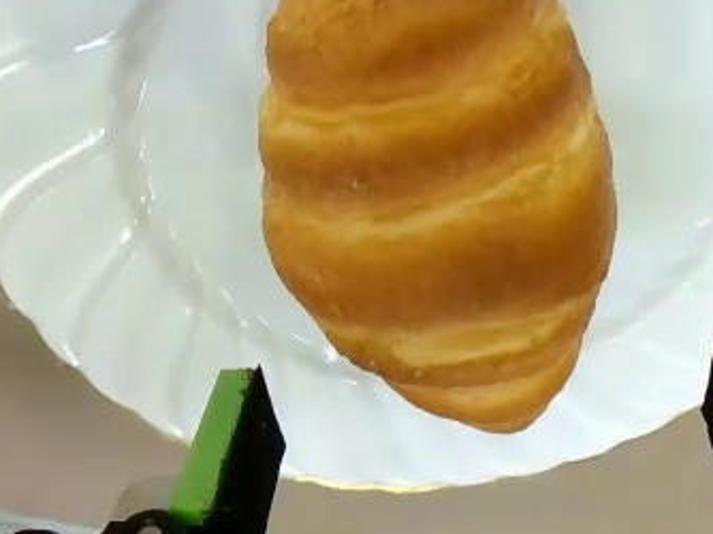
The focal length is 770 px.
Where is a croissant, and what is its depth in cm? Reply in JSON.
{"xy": [436, 146], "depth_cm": 12.8}
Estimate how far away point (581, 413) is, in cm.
21.9
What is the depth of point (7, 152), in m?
0.15
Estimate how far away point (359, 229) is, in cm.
13.4
